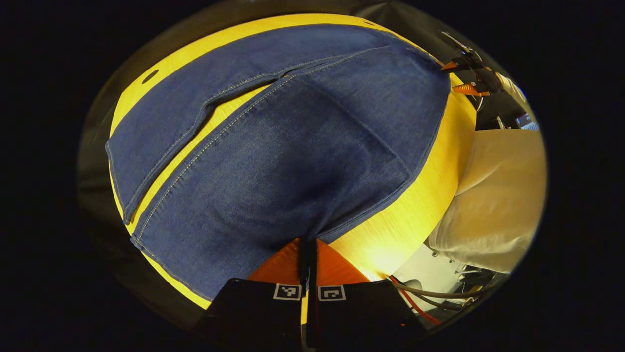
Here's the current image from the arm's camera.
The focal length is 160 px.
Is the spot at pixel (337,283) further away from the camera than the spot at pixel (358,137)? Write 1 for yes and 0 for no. 0
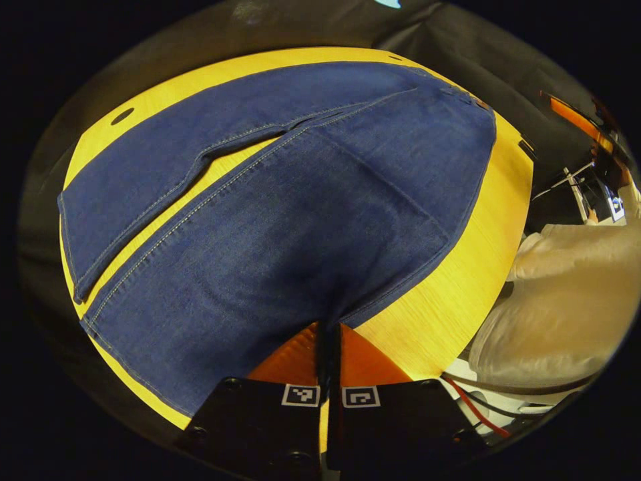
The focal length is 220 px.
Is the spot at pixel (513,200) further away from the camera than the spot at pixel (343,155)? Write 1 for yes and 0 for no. 1
